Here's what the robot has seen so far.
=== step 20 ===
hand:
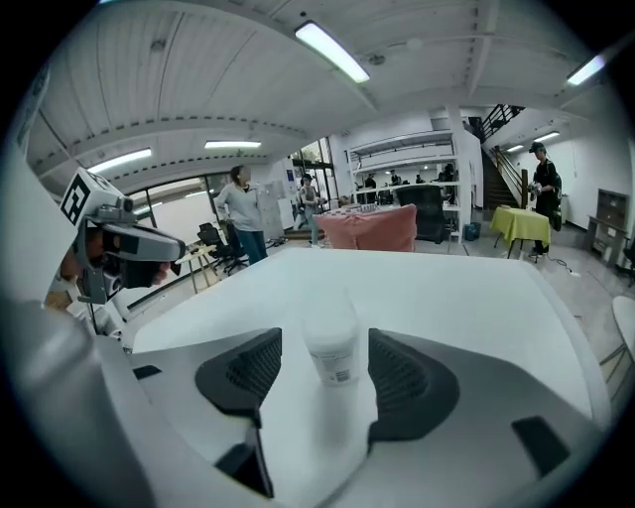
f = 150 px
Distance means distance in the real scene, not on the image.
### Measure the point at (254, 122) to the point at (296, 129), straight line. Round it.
The point at (254, 122) and the point at (296, 129) are 4 feet apart.

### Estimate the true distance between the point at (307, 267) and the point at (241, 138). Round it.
Going straight from the point at (307, 267) to the point at (241, 138) covers 14 feet.

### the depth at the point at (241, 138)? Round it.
The point at (241, 138) is at a depth of 9 feet.

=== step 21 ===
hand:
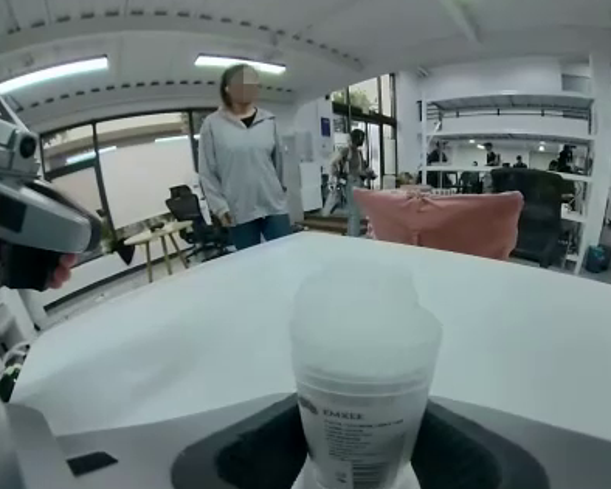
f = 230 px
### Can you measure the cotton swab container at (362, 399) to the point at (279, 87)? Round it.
Between the cotton swab container at (362, 399) and the point at (279, 87), the distance is 19 feet.

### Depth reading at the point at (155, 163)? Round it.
The point at (155, 163) sits 14 feet from the camera.

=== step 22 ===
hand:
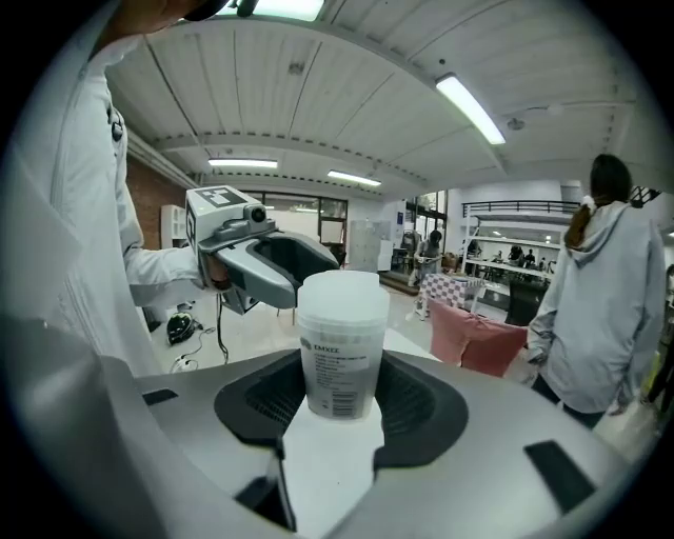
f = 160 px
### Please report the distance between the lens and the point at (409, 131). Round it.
The estimated depth of the point at (409, 131) from the camera is 6 feet.

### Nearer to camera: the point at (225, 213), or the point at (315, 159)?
The point at (225, 213) and the point at (315, 159) differ in depth, and the closer of them is the point at (225, 213).

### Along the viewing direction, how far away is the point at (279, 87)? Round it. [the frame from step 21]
Measured from the camera, the point at (279, 87) is 15 feet away.

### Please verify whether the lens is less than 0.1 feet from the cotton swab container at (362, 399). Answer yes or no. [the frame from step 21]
no

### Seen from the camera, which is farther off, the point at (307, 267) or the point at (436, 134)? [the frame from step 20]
Looking at the point at (307, 267) and the point at (436, 134), the one further back is the point at (436, 134).

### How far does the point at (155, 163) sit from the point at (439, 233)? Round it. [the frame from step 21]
distance from the point at (439, 233) to the point at (155, 163) is roughly 16 feet

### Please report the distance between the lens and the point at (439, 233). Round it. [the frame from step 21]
Looking through the camera, the point at (439, 233) is about 2 feet away.

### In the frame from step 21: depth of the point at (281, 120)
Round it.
The point at (281, 120) is at a depth of 16 feet.

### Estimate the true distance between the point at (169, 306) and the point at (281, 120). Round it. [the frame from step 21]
As the crow flies, the point at (169, 306) to the point at (281, 120) is 18 feet.

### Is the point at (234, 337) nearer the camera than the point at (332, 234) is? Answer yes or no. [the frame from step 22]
yes

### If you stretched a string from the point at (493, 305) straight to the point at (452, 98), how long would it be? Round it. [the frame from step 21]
The estimated distance from the point at (452, 98) to the point at (493, 305) is 10 feet.

